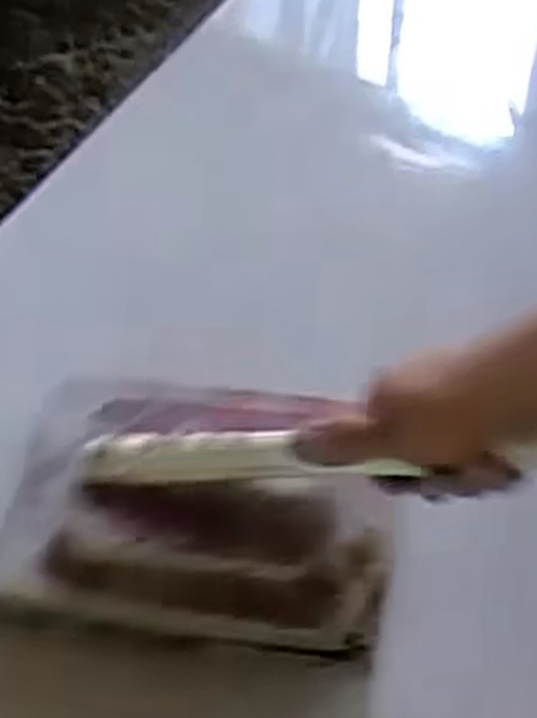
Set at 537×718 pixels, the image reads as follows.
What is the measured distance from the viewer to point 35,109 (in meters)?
0.94

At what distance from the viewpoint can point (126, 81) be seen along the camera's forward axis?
3.194 ft

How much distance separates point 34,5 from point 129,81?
0.299ft

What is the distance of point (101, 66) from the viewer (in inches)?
38.22

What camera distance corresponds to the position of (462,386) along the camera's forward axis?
0.53 m

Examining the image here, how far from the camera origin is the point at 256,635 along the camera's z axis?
603mm

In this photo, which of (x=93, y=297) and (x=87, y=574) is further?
(x=93, y=297)

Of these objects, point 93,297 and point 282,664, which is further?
point 93,297

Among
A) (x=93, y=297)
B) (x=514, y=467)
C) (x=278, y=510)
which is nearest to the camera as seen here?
(x=514, y=467)

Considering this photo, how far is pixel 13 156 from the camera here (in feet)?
3.01

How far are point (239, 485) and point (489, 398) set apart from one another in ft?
0.53

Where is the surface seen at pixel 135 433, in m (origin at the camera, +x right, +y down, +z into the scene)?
(-0.074, 0.043, 0.650)

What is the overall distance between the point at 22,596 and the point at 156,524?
3.30 inches

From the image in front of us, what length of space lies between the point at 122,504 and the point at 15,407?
277mm

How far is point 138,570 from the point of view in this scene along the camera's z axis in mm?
616

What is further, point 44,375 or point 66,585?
point 44,375

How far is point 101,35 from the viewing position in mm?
980

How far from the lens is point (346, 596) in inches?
23.66

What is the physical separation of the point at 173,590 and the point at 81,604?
2.05 inches

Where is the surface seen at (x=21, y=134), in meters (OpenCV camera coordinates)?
(-0.191, -0.172, 0.930)

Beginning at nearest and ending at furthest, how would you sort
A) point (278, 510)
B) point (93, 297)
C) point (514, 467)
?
point (514, 467) → point (278, 510) → point (93, 297)

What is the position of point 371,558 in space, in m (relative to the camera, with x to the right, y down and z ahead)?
(0.056, 0.108, 0.613)

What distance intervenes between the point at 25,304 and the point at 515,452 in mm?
441
